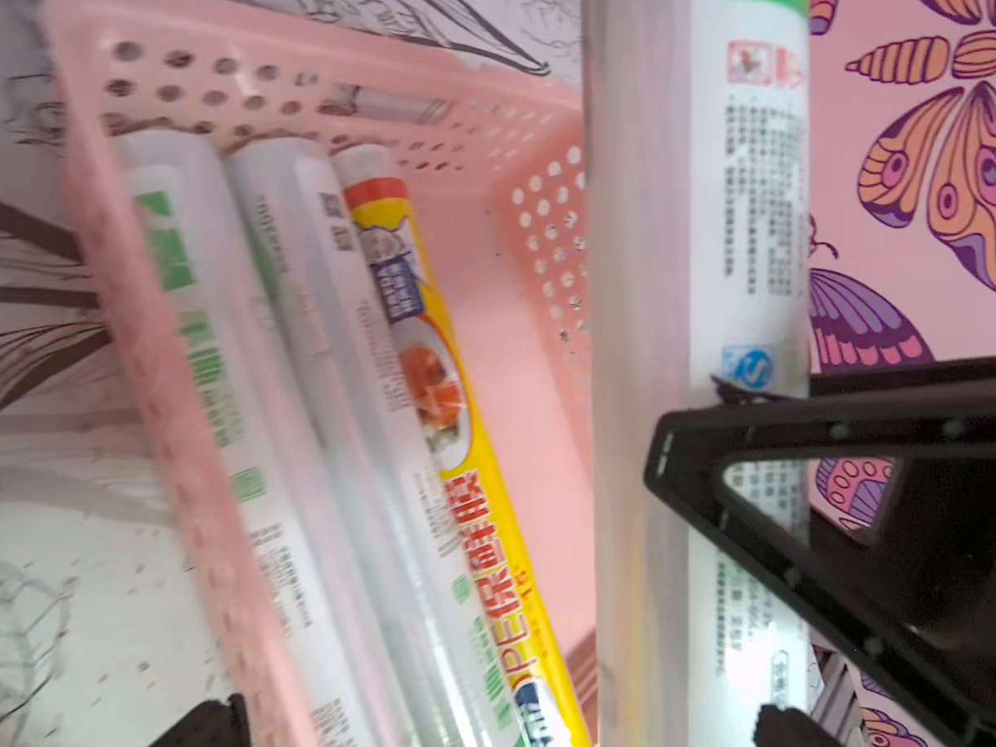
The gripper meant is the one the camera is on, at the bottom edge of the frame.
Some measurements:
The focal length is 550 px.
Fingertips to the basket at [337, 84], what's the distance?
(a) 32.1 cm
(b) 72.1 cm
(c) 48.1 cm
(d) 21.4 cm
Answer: d
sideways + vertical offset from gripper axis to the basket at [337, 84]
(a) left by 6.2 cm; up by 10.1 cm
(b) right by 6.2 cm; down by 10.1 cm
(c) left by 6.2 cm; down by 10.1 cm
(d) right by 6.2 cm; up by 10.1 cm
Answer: a
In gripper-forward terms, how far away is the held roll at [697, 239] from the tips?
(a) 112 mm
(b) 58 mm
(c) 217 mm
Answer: b
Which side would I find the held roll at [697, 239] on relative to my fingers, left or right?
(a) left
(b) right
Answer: b
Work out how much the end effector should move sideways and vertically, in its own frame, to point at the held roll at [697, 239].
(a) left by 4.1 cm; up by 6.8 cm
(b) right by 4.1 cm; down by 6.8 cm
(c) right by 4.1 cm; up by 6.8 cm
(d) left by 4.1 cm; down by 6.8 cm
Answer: c
